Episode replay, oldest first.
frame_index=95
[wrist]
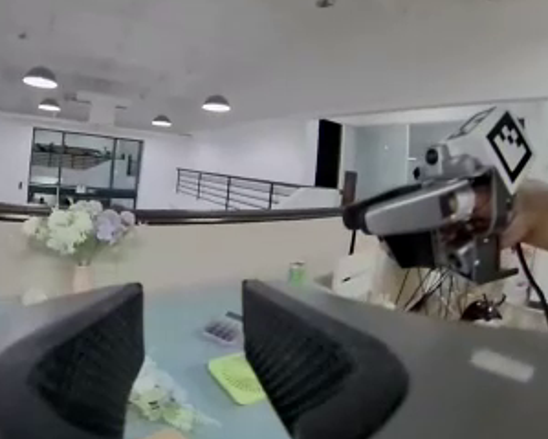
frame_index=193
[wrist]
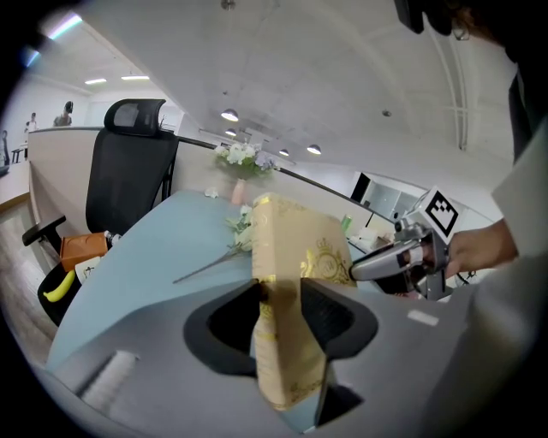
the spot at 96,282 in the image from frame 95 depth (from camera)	0.73 meters
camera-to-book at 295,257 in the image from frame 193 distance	0.13 meters
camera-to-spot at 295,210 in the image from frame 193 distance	0.15 meters
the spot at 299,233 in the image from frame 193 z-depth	0.14 meters
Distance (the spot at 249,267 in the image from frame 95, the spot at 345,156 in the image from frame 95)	4.90 meters
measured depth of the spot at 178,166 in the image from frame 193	0.53 meters
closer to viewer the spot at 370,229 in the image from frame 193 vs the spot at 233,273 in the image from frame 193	the spot at 233,273 in the image from frame 193
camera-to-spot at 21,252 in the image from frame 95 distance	0.55 meters
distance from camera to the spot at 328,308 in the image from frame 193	0.07 meters
